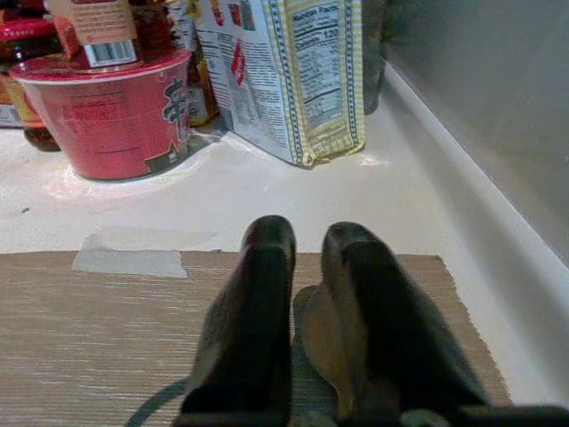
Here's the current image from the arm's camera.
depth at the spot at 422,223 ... 22.3 centimeters
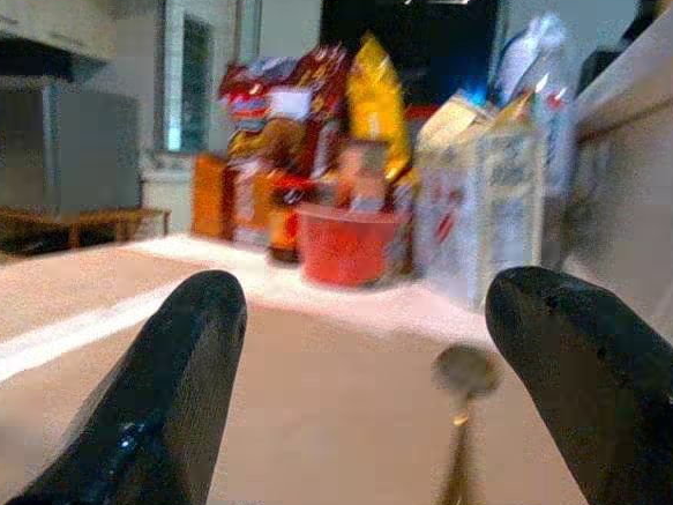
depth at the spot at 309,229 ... 51.0 centimeters
